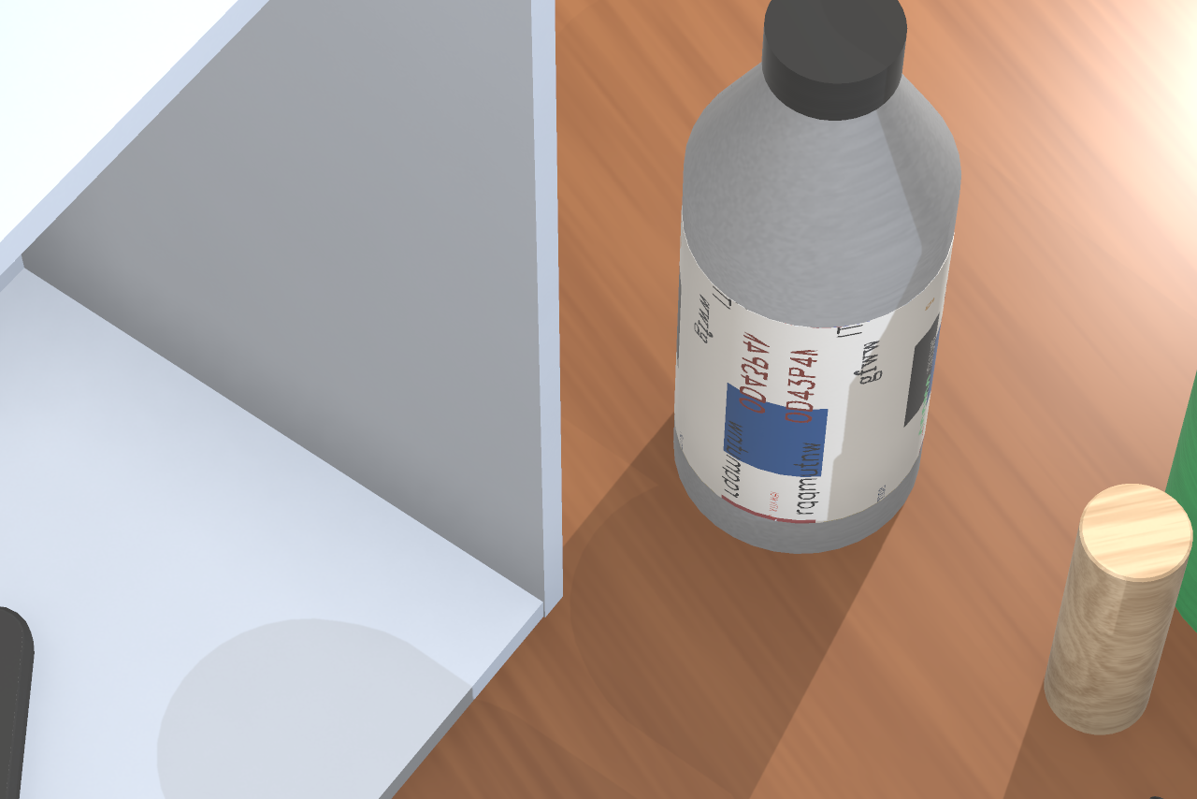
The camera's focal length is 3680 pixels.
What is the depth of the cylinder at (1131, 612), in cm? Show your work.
Physical size ≈ 2.4 cm
Endpoints: (1064, 596), (1170, 622)
Size in the image = √((1170 − 1064)² + (622 − 596)²) = 109 px
Distance = focal length × physical size ÷ size in the image = 3680 × 2.4 ÷ 109 = 81.0 cm
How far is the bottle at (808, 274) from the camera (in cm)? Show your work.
Physical size ≈ 6.0 cm
Endpoints: (679, 269), (946, 281)
Size in the image = √((946 − 679)² + (281 − 269)²) = 267 px
Distance = focal length × physical size ÷ size in the image = 3680 × 6.0 ÷ 267 = 82.7 cm
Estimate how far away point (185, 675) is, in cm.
87.3
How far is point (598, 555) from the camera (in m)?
0.899
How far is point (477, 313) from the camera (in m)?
0.793
